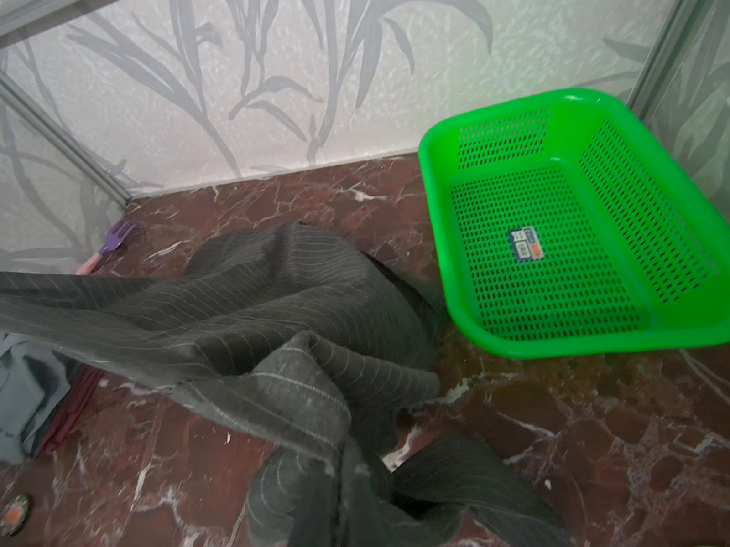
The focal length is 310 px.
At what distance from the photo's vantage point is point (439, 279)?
48.2cm

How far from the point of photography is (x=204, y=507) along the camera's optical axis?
1.241ft

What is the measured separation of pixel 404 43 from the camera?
1.748 ft

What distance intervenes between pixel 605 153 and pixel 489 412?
1.226 feet

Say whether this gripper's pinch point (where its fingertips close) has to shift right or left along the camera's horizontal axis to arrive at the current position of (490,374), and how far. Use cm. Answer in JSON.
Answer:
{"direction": "right", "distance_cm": 16.3}

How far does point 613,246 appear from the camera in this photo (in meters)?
0.45

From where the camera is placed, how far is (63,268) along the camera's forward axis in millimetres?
701

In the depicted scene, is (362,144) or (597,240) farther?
(362,144)

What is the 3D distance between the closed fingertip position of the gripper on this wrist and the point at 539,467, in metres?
0.34

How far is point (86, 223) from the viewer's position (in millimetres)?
757

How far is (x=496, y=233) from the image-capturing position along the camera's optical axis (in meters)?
0.50

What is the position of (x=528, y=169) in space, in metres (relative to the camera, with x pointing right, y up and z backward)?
(0.272, 0.165, -0.551)

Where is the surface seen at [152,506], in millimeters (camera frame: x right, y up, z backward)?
(-290, -298, -389)

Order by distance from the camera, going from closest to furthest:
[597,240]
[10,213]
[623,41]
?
[597,240]
[623,41]
[10,213]

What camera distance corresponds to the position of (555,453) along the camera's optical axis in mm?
347

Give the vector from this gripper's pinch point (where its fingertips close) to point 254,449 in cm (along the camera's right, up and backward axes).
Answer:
(-14.1, -17.3, -31.1)

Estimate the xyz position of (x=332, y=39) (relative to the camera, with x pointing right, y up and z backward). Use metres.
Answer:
(-0.059, 0.377, -0.529)

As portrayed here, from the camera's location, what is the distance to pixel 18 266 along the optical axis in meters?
0.62

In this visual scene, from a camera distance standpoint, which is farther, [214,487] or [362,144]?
[362,144]

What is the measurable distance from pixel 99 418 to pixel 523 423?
63.8 centimetres

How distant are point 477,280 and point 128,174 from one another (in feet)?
3.00

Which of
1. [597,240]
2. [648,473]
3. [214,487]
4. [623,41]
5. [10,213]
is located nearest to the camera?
[648,473]

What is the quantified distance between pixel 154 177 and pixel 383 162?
630mm

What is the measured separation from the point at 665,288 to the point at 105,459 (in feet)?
2.57

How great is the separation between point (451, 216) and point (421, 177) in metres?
0.11

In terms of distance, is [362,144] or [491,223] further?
[362,144]

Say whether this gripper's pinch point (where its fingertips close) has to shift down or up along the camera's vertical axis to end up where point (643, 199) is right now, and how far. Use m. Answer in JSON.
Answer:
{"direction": "up", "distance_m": 0.135}
